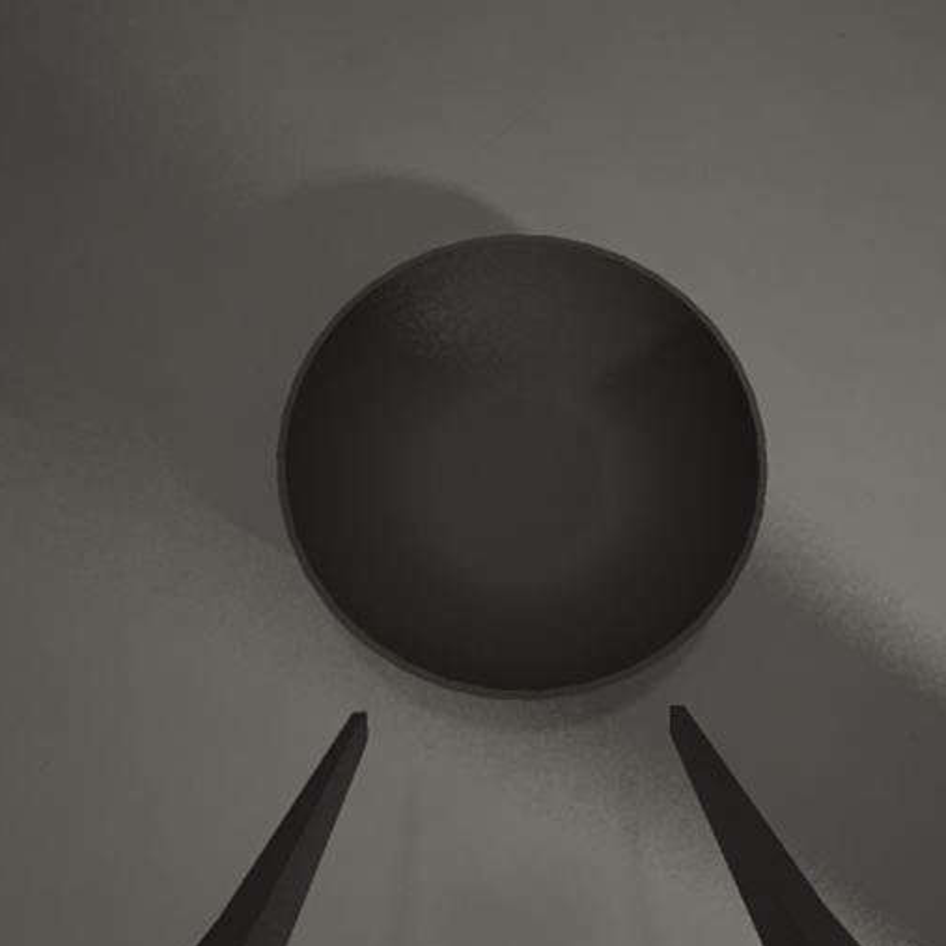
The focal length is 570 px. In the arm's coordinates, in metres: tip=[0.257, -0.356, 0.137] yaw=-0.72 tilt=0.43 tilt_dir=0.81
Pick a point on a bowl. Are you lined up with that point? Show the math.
Bowl: pixel (521, 467)
Where the gripper would land: (514, 691)
Offset right in the image ≈ 0.005 m
Offset up in the image ≈ 0.095 m
Image right, in the arm's axes = (cos(yaw), sin(yaw)) = (cos(-0.72), sin(-0.72)) = (0.752, -0.659)
Image up, in the arm's axes = (-sin(yaw), cos(yaw)) = (0.659, 0.752)
Move = offset right × image right + offset up × image up = 0.005 × (0.752, -0.659) + 0.095 × (0.659, 0.752) = (0.066, 0.068) m
New position = tip + move = (0.257, -0.356) + (0.066, 0.068) = (0.323, -0.288) m
Length of the move = √(0.066² + 0.068²) = 0.095 m
Lined up (within 0.02 m)? 0.095 ≥ 0.02, so no
